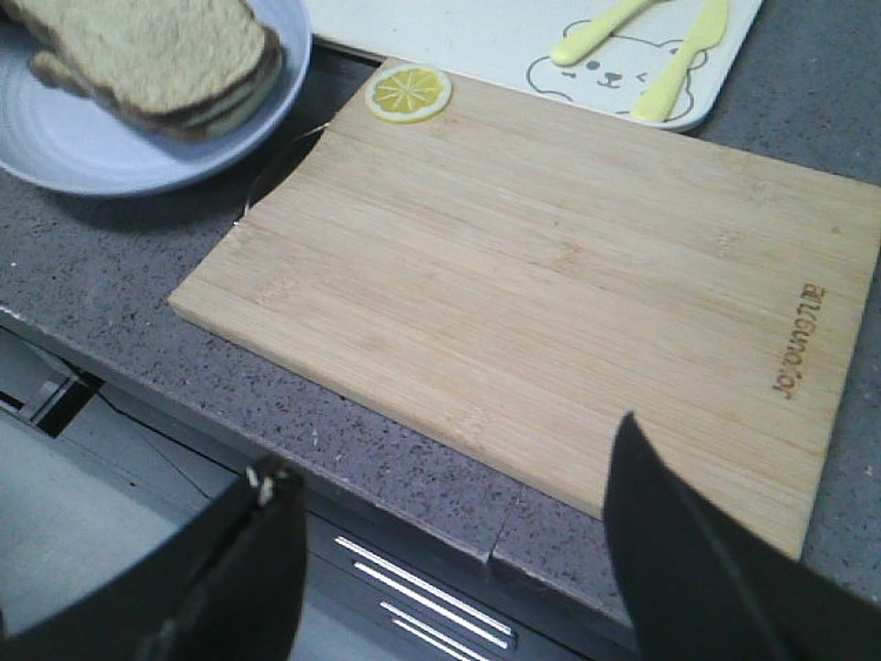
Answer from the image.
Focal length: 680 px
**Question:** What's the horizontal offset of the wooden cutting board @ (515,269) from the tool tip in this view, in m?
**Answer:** Right by 0.038 metres

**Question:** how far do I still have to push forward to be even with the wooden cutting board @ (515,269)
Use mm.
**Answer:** ~254 millimetres

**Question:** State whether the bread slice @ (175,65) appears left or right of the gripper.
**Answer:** Left

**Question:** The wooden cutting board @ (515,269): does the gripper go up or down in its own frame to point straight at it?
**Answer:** Down

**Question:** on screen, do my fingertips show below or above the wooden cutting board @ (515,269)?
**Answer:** Below

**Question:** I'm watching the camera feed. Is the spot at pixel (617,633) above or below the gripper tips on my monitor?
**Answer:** Below

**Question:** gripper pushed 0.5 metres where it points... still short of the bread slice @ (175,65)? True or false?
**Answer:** False

